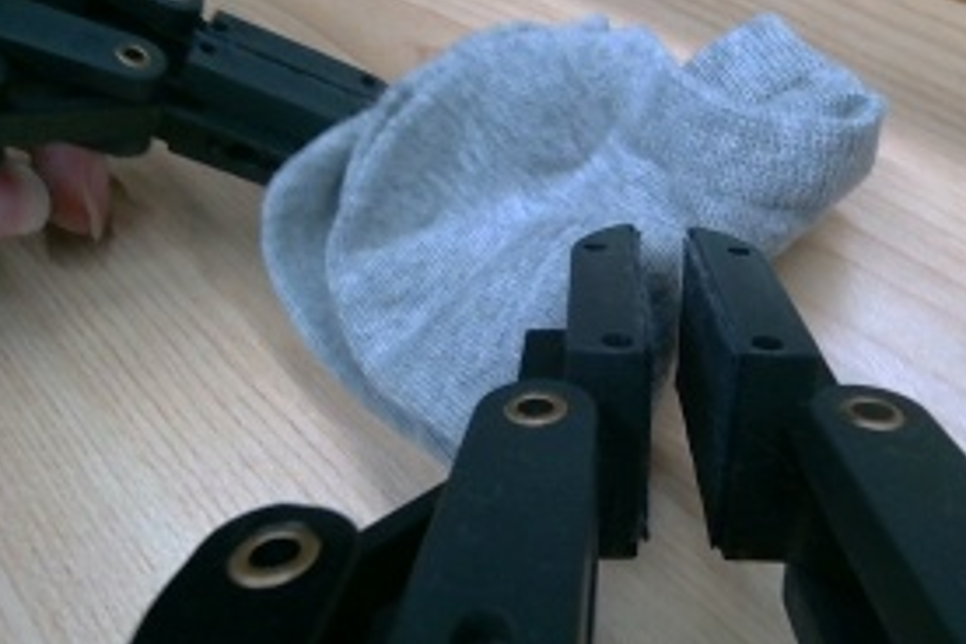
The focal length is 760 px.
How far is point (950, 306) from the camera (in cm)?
12.7
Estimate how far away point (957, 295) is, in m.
0.128
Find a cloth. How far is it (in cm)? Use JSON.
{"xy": [551, 134], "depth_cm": 11.4}
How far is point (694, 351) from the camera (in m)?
0.088
